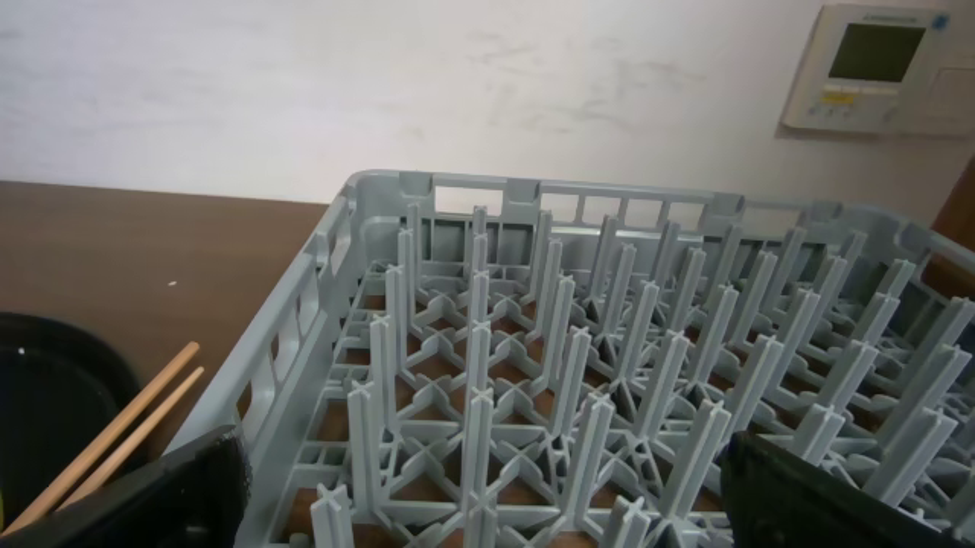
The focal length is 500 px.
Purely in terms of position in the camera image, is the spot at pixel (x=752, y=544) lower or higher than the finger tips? In the camera image, the spot at pixel (x=752, y=544) appears lower than the finger tips.
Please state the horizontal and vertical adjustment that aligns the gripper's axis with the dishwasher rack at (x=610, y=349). The gripper should go 0.095 metres right and 0.140 metres down.
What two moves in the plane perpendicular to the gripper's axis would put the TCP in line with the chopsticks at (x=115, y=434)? The sideways and vertical offset from the gripper's axis to the chopsticks at (x=115, y=434) is 0.200 metres left and 0.119 metres down.
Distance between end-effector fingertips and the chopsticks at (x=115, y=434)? Around 0.268 metres, I'd say.
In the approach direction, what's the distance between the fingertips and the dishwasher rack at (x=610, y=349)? The dishwasher rack at (x=610, y=349) is 0.250 metres ahead.
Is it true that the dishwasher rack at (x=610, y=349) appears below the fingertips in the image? No.
